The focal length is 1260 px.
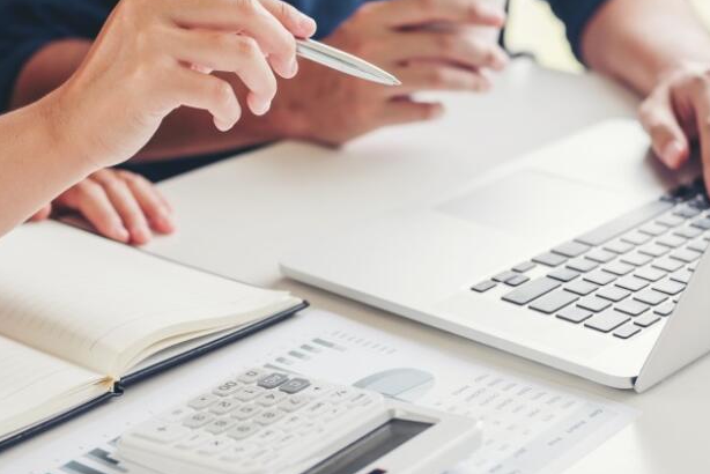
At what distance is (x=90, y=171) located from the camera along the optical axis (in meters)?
0.77

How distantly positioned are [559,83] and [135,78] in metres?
0.77

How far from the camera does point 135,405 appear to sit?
76 centimetres

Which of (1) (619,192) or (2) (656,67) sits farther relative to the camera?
(2) (656,67)

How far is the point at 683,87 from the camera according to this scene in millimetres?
1176

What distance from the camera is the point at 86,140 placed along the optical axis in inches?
29.5

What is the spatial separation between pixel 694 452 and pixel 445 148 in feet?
1.86

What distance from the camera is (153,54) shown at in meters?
0.73

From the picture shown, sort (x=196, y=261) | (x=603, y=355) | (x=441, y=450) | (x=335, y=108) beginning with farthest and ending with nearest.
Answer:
(x=335, y=108)
(x=196, y=261)
(x=603, y=355)
(x=441, y=450)

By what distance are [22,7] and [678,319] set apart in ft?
2.75

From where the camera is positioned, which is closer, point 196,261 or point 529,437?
point 529,437

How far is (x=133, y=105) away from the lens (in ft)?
2.42

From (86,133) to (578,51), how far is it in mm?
902

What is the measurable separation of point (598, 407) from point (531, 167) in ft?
1.39

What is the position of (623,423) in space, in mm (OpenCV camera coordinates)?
(158, 110, 736)

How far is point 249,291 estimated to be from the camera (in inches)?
34.4

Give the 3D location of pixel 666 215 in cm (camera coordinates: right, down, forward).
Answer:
(26, -2, 102)

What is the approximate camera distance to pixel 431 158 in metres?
1.20

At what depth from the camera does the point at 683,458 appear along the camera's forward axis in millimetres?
702

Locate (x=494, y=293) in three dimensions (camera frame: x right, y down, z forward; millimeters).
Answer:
(98, 39, 880)

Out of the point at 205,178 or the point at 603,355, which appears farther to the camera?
the point at 205,178

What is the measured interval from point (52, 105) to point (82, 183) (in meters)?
0.27

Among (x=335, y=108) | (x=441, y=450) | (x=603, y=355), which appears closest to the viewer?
(x=441, y=450)
